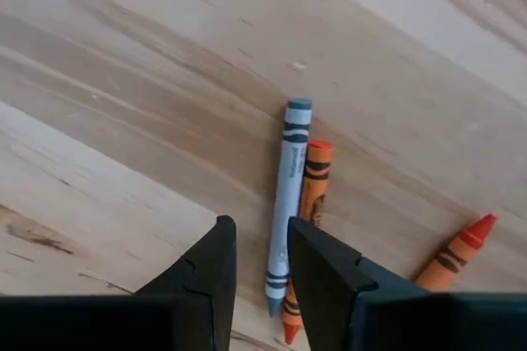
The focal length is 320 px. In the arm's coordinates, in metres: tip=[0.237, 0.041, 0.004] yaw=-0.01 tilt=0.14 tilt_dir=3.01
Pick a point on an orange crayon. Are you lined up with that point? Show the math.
Orange crayon: at (437, 277)
Going straight down, the gripper lands at: (268, 208)
Error right in the image ~ 0.068 m
Error up in the image ~ -0.025 m
Image right, in the arm's axes = (cos(yaw), sin(yaw)) = (cos(-0.01), sin(-0.01)) = (1.000, -0.010)
Image up, in the arm's axes = (-sin(yaw), cos(yaw)) = (0.010, 1.000)
Move = error right * image right + error up * image up = 0.068 * (1.000, -0.010) + (-0.025) * (0.010, 1.000) = (0.068, -0.026) m
New position = tip + move = (0.237, 0.041) + (0.068, -0.026) = (0.305, 0.015) m
Distance to move = sqrt(0.068**2 + (-0.026)**2) = 0.073 m
Lined up (within 0.02 m)? 0.073 >= 0.02, so no
